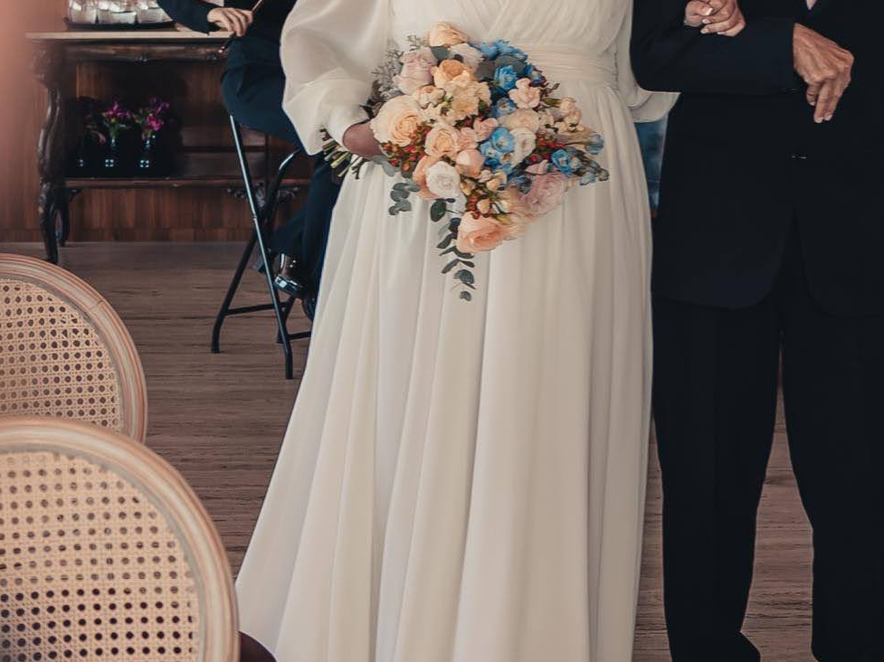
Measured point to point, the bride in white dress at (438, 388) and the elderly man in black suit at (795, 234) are 0.62 m apart.
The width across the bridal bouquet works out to 0.35 m.
